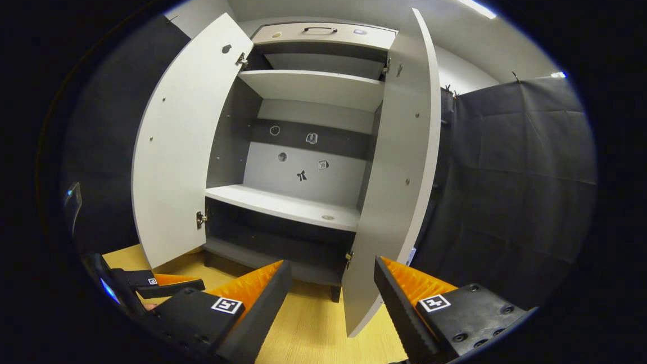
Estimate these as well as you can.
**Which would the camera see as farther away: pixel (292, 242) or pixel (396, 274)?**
pixel (292, 242)

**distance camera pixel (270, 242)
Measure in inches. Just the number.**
26

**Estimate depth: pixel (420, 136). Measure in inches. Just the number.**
8

